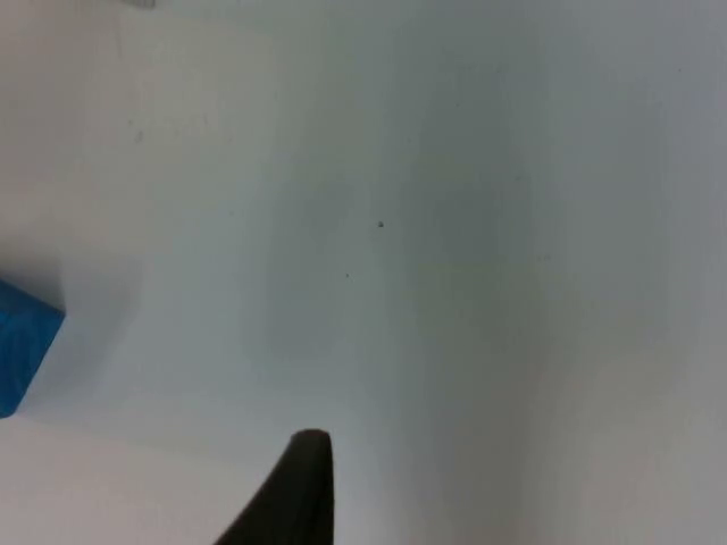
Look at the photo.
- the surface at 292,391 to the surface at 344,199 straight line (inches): 3.5
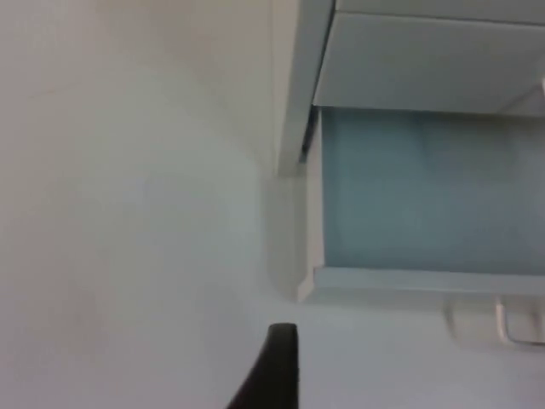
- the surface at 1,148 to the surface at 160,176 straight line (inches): 4.8
